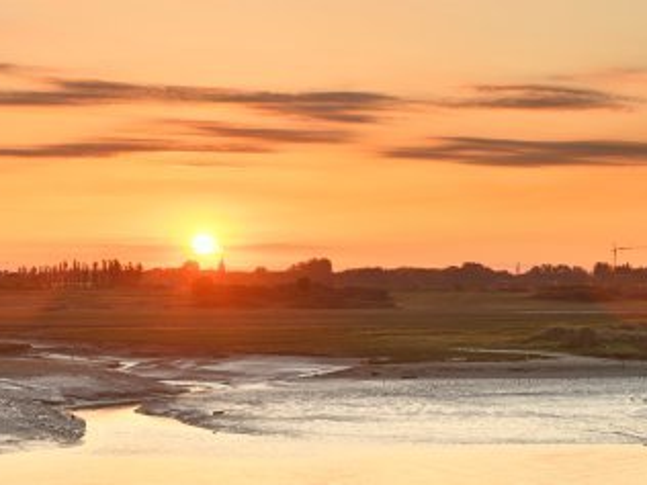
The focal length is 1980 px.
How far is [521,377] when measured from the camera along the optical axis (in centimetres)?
6542

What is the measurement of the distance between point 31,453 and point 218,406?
12.7m

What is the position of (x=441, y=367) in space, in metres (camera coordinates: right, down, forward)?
(4.10, 4.35, 68.87)

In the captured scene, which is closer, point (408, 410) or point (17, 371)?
point (408, 410)

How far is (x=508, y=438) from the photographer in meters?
43.1

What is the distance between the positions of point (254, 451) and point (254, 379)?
24.0 metres

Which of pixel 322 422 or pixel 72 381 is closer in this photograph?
pixel 322 422

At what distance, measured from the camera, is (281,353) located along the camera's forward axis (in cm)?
7807

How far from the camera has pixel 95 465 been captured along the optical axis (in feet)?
121

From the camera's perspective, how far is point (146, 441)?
4204cm

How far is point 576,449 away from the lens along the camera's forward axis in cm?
4074

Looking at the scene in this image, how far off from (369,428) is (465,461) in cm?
751

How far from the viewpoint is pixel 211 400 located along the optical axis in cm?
5385

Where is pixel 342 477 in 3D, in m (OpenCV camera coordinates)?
(0.34, 4.14, 34.81)

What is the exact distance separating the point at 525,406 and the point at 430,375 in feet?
41.8

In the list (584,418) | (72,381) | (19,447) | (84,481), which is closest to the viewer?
(84,481)

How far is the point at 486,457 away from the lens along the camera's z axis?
127 ft

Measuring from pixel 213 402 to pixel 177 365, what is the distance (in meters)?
17.0

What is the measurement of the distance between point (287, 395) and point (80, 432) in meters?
12.4

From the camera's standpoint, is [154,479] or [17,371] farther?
[17,371]

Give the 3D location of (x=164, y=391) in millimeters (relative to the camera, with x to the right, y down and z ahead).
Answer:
(-4593, 4327, 57291)

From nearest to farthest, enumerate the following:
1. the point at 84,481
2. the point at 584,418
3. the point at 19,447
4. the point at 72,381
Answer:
the point at 84,481
the point at 19,447
the point at 584,418
the point at 72,381

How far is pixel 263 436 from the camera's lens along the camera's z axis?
43.2m
